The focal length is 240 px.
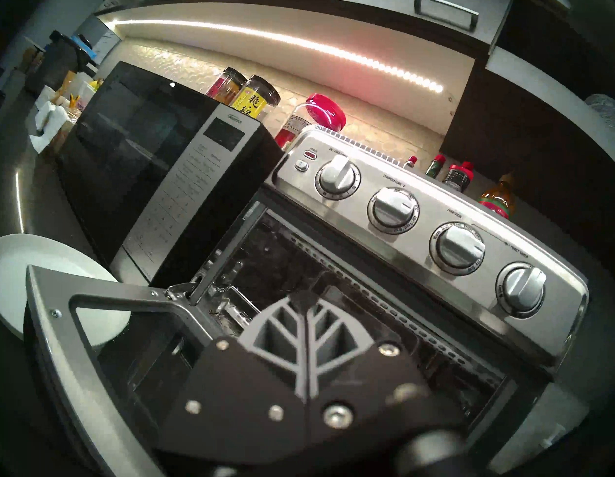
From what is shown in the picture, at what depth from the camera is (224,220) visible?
0.31 m

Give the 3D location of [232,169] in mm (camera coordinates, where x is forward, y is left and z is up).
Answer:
(287, 93, 86)

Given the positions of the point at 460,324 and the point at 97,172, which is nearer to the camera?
the point at 460,324

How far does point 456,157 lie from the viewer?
1.868ft

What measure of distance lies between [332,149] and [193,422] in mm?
279

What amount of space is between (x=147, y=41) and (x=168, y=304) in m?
1.85

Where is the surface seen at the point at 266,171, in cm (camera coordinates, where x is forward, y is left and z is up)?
(32.7, 5.7, 9.4)

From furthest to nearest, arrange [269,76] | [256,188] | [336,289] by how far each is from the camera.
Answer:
[269,76] → [256,188] → [336,289]

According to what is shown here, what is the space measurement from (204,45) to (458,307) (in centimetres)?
130.8

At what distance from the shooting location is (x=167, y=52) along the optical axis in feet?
3.50

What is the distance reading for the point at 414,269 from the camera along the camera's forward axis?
222 mm

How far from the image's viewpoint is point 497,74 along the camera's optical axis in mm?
309

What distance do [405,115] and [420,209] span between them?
0.53m

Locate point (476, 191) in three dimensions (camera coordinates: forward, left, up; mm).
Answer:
(560, -427, 117)

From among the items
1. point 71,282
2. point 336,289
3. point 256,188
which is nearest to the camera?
point 71,282

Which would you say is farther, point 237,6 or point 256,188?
point 237,6

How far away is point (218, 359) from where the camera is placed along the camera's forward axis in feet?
0.22

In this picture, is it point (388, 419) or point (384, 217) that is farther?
point (384, 217)

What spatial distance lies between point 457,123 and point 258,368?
600 mm

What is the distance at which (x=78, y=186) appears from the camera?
1.246ft

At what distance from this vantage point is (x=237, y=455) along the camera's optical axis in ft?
0.14

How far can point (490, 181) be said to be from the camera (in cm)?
55.0

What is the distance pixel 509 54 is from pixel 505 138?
0.16m
